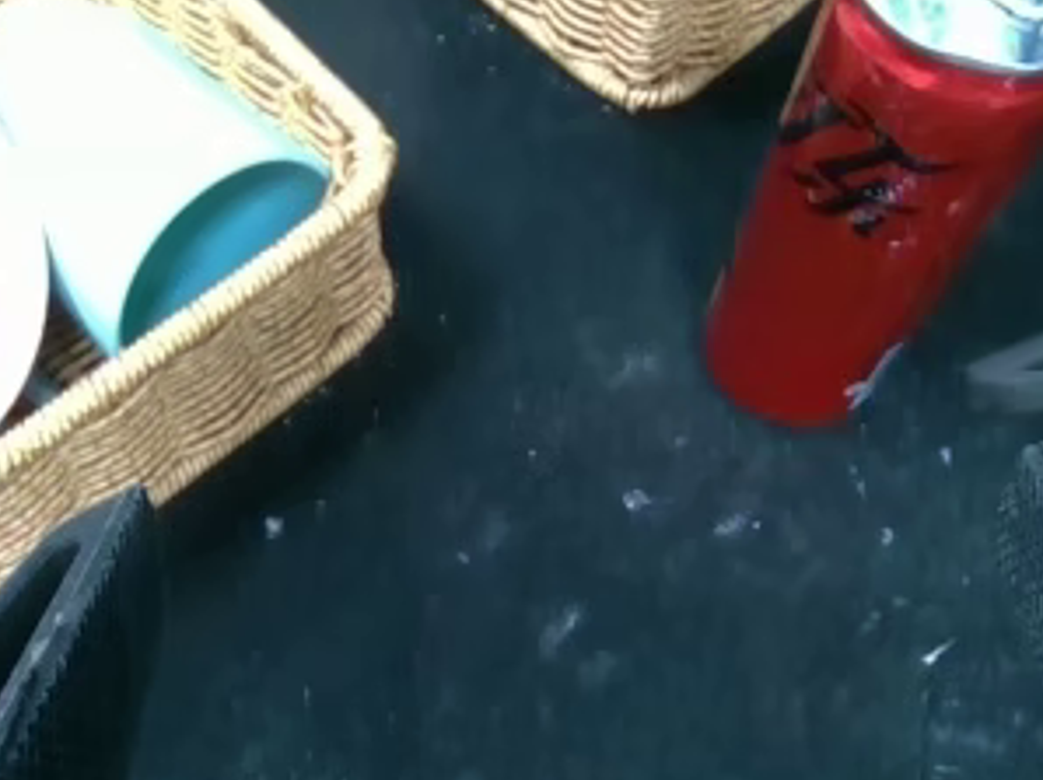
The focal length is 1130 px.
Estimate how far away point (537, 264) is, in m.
0.371
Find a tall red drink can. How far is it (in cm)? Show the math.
Location: (880, 166)
Edge pixels: (789, 99), (999, 209)
Span in the image = sqrt((999 - 789)**2 + (209 - 99)**2) = 237 px
Real span ~ 5.5 cm
Depth = focal length * real span / span in the image = 1130 * 5.5 / 237 = 26.2 cm
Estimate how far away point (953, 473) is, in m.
0.350
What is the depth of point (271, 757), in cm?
30.7
